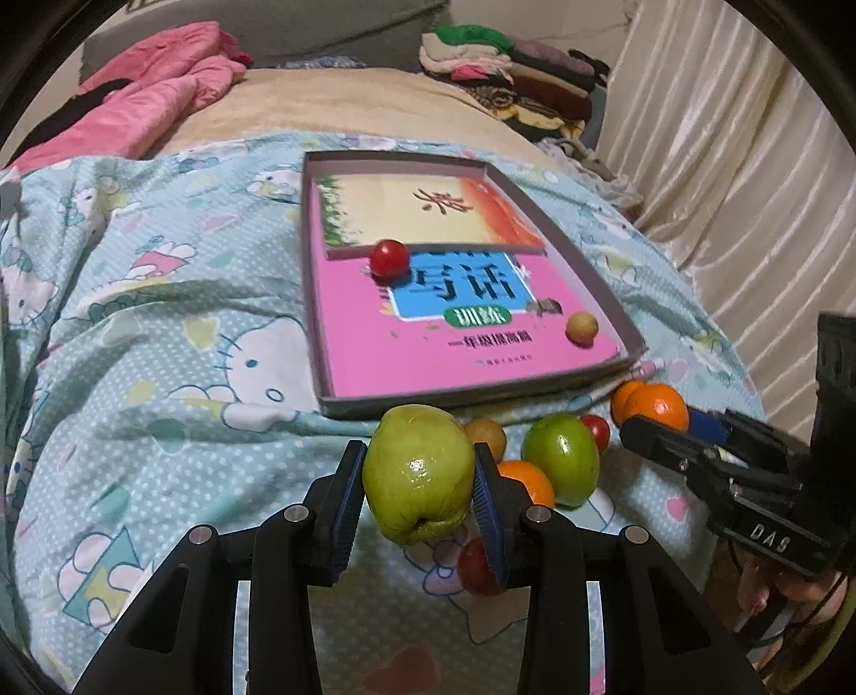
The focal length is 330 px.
**After turning the image 90 degrees clockwise, is the green apple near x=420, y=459 below or above the red tomato near x=598, y=428?**
above

**Moving straight from the camera at a steady speed, which of the green apple or the red tomato near x=598, y=428 would be reached later?**
the red tomato

**A person facing the same way as the camera: which side of the green apple is the red tomato near x=598, y=428 on for them, left or right?**
right

